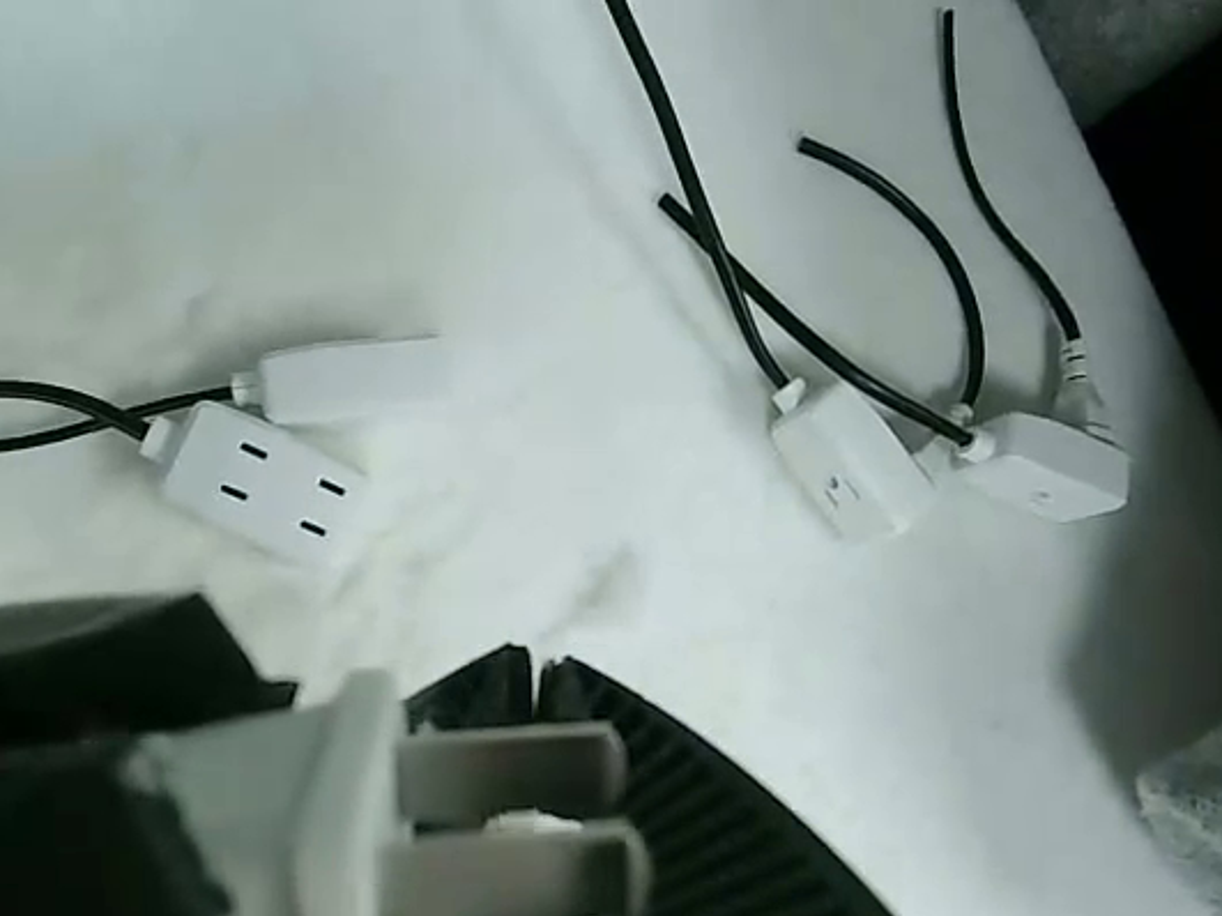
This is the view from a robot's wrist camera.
The width of the small white plug seen at <235, 470> is 31mm.
The maximum extent of the small white plug seen at <235, 470> is roughly 56mm.
The estimated depth of the small white plug seen at <235, 470> from the camera is 283mm.
